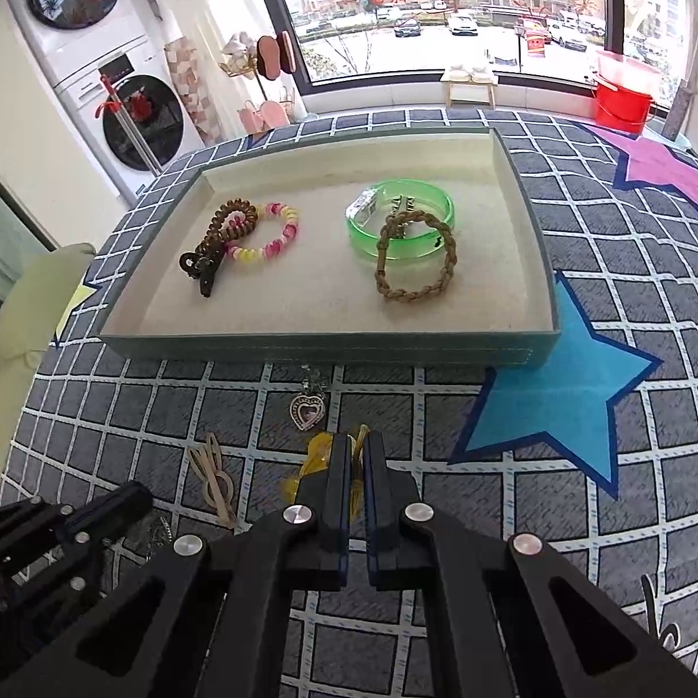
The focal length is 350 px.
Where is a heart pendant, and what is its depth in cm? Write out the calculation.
Pixel: (306, 408)
Endpoints: (292, 419), (322, 399)
Apparent size = √((322 − 292)² + (419 − 399)²) = 36 px
True size ≈ 1.9 cm
Distance from the camera = focal length × true size / apparent size = 350 × 1.9 / 36 = 18.5 cm
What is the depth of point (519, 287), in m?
0.192
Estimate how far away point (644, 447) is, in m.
0.131
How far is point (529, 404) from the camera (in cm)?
16.0
